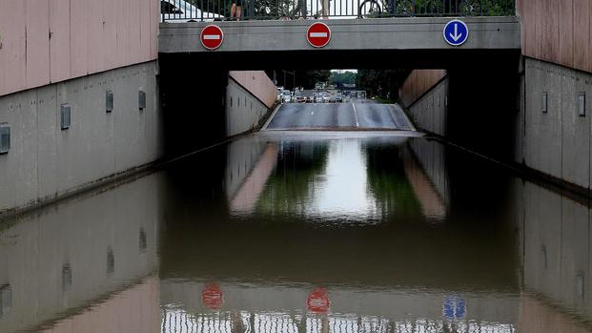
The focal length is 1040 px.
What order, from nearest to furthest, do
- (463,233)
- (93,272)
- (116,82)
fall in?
(93,272) < (463,233) < (116,82)

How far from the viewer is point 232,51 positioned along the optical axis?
25218 millimetres

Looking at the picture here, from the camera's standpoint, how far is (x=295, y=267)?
10.3 m

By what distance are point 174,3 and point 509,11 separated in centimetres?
866

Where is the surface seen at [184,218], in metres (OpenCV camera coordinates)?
(-1.55, 0.73, 14.43)

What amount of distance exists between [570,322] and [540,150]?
1396cm

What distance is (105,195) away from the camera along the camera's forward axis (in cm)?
1765

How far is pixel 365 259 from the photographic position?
1087 centimetres

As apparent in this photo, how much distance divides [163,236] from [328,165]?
42.9ft

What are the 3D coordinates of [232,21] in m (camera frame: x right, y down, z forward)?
(-1.57, -3.55, 25.42)

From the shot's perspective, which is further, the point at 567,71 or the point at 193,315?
the point at 567,71

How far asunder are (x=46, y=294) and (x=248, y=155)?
21.6 metres

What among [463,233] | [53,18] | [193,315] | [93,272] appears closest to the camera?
[193,315]

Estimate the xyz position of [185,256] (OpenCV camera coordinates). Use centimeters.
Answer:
(-117, 95, 1102)

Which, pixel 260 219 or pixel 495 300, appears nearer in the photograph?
pixel 495 300

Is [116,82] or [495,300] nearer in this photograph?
[495,300]

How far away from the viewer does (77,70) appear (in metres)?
18.1

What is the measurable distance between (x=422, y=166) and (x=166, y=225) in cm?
1270

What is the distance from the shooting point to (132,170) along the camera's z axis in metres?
22.2

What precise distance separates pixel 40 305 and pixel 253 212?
7.07m

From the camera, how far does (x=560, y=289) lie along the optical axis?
30.0ft

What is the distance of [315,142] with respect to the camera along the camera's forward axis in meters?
37.2

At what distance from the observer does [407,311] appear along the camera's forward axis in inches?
319
